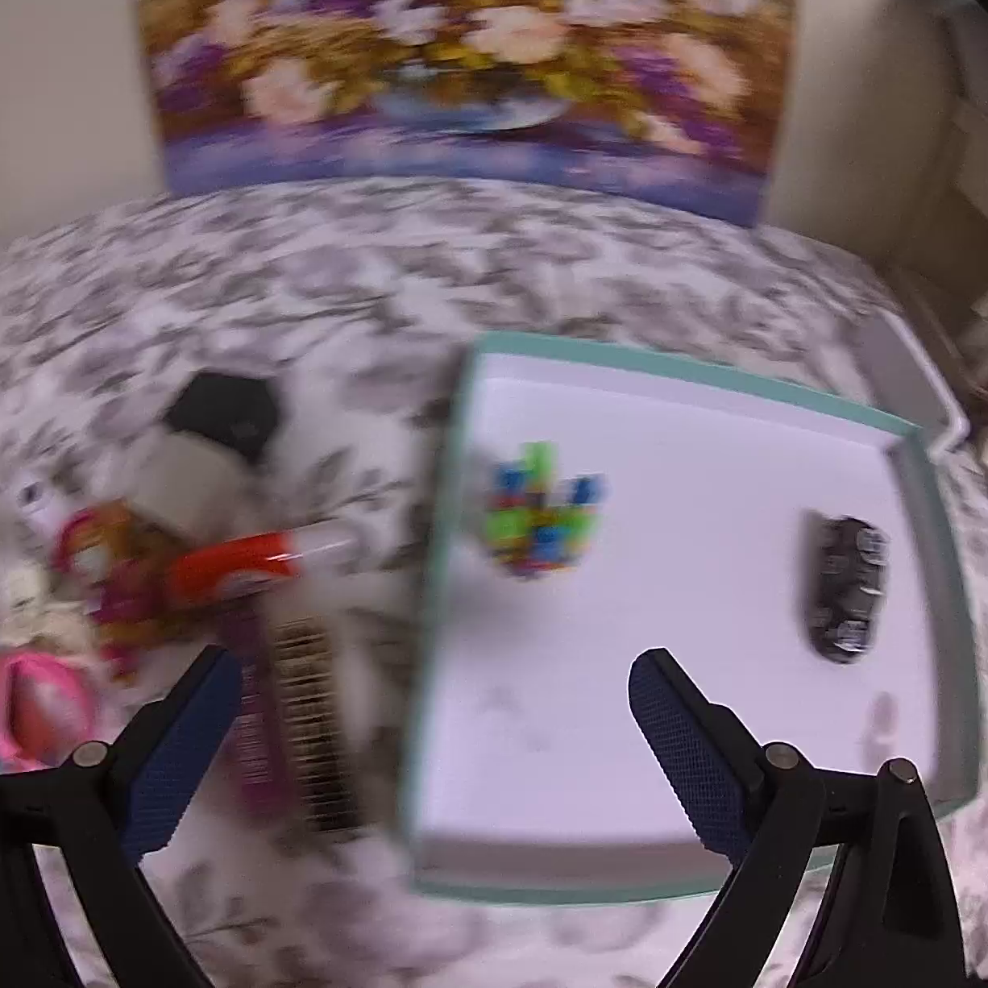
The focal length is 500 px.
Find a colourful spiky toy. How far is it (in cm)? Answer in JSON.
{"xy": [532, 535], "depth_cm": 16.2}
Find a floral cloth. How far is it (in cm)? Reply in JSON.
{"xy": [348, 291], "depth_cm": 28.8}
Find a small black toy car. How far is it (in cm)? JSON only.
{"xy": [854, 550], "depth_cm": 16.5}
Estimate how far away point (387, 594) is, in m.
0.196
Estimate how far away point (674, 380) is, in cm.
22.4
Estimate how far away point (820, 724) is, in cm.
15.3
